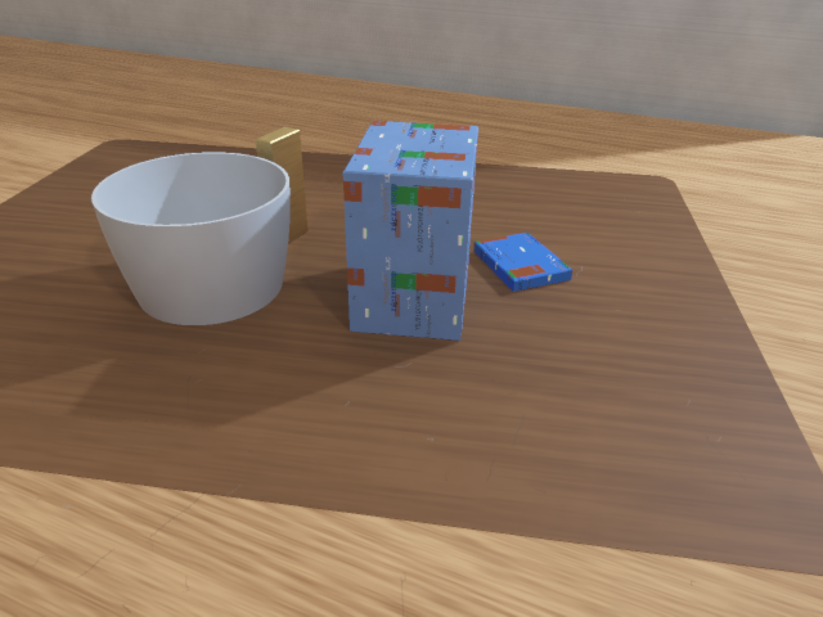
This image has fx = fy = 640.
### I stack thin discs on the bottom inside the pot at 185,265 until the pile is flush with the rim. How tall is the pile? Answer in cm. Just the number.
6.2

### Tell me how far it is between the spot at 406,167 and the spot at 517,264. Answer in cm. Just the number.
13.4

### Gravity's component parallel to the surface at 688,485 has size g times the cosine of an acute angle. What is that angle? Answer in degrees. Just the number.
90

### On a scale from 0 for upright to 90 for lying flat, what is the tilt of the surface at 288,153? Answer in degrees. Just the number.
0

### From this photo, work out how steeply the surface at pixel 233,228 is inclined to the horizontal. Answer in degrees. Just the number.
88

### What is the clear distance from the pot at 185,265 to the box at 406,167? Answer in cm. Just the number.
4.4

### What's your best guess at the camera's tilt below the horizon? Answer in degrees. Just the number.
33

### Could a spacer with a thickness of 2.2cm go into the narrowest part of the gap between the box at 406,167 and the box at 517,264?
no

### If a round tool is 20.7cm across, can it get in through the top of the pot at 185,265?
no

